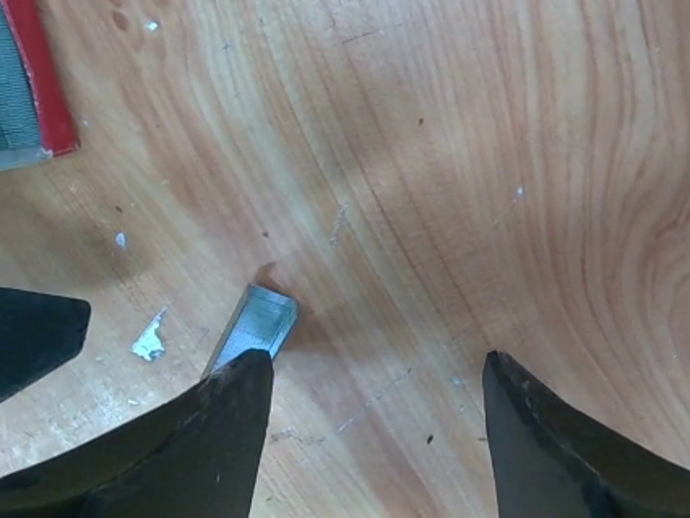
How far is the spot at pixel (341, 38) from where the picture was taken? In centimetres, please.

13.1 centimetres.

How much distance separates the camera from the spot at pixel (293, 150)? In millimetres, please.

142 millimetres.

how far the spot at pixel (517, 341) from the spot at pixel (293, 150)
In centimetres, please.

6.7 centimetres.

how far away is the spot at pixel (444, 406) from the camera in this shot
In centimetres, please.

15.5 centimetres.

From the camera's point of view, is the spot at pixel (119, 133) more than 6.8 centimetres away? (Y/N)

Y.

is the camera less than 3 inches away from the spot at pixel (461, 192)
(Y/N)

N.

